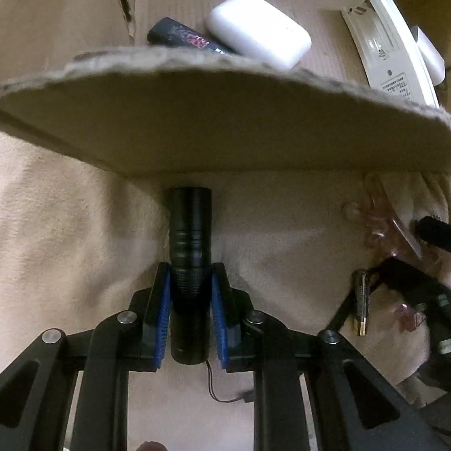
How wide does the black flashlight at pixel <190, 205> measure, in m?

The black flashlight at pixel <190, 205> is approximately 0.018 metres in width.

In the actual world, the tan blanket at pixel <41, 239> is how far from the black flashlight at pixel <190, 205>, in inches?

The 3D distance between the tan blanket at pixel <41, 239> and the black flashlight at pixel <190, 205> comes to 3.1 inches.

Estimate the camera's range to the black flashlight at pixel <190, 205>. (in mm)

From the viewpoint of this photo, the black flashlight at pixel <190, 205> is 106 millimetres away.

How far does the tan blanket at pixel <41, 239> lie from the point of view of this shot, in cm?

The camera is separated from the tan blanket at pixel <41, 239> by 11.2 centimetres.

